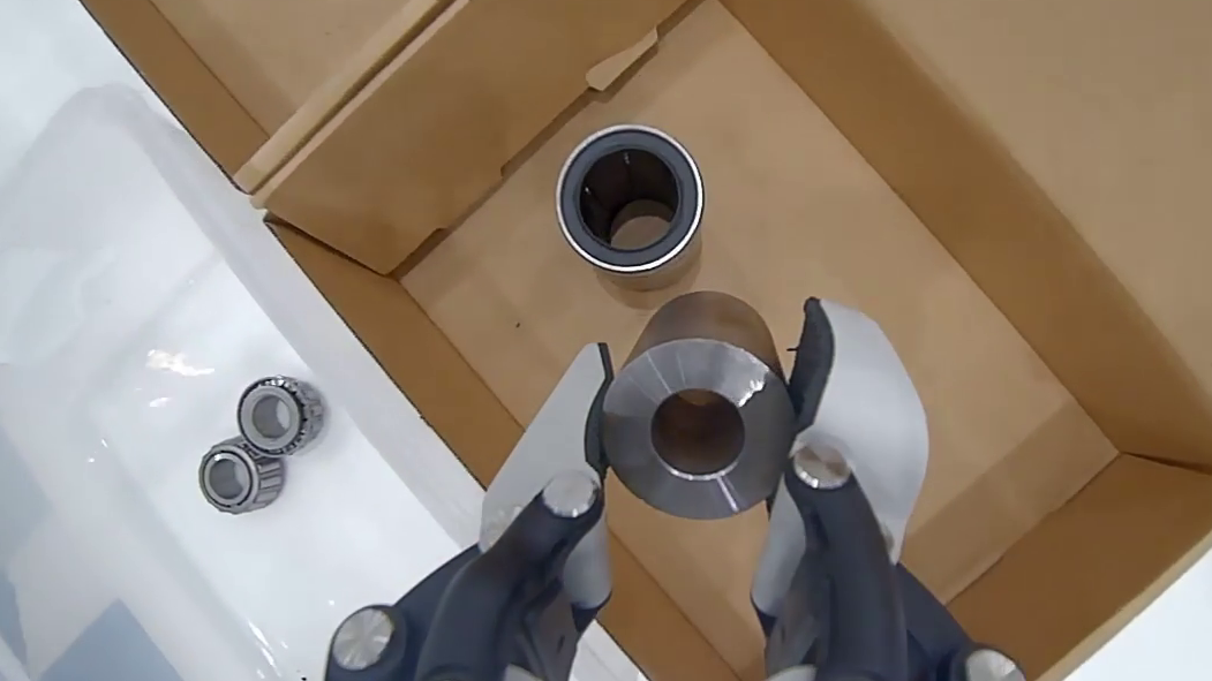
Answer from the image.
What width must the gripper clear to close on the dark sleeve at (x=631, y=199)?
A: 5.1 cm B: 9.0 cm
-> A
Between the steel bushing at (x=694, y=424) and the dark sleeve at (x=631, y=199), which is further from where the shot was taken?
A: the steel bushing B: the dark sleeve
-> B
Please determine how far apart the steel bushing at (x=694, y=424) and the dark sleeve at (x=631, y=199) are.
A: 9.3 cm B: 4.2 cm C: 13.9 cm D: 6.3 cm
-> C
